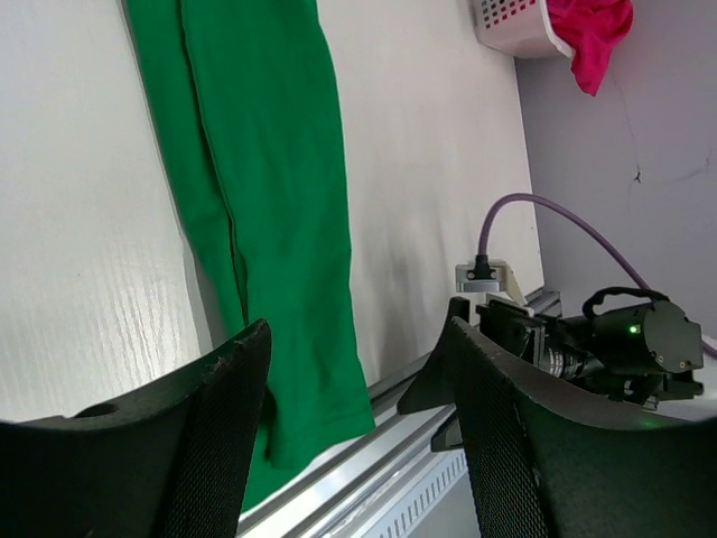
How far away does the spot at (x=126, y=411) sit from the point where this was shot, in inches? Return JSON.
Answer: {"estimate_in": 2.9}
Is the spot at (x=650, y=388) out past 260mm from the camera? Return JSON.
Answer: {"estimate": true}
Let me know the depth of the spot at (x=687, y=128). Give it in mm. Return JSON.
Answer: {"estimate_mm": 696}
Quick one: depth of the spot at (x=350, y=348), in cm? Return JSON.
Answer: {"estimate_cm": 35.6}
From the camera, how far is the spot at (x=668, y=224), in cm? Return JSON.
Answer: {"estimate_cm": 73.1}
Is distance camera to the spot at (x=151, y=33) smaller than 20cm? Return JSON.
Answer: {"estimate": false}
